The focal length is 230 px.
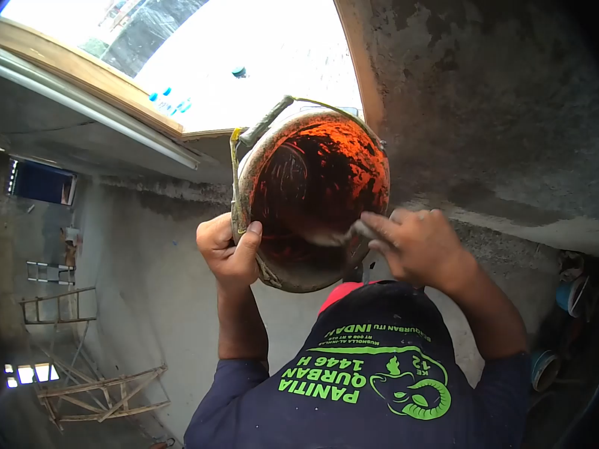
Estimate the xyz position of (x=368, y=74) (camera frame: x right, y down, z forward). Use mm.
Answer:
(123, -253, 320)

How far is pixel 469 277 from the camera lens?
0.762ft

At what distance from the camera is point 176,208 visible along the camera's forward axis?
204.1cm

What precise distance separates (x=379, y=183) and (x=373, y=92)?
0.174m

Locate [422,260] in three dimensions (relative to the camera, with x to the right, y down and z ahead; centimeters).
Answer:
(14.9, 4.2, 24.7)

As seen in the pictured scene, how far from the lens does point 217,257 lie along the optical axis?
0.863ft

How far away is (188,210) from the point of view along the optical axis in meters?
1.978

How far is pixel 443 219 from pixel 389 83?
0.244 meters

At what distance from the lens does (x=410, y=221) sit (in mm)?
260

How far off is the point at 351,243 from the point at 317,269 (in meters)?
0.086

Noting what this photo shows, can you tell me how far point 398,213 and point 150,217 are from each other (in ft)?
8.115

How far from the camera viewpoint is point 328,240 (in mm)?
372

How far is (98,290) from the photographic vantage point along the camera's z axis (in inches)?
85.97

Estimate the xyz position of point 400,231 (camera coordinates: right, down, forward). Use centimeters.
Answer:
(12.3, 0.8, 26.2)

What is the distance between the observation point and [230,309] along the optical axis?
32.9cm

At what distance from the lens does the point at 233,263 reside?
257mm
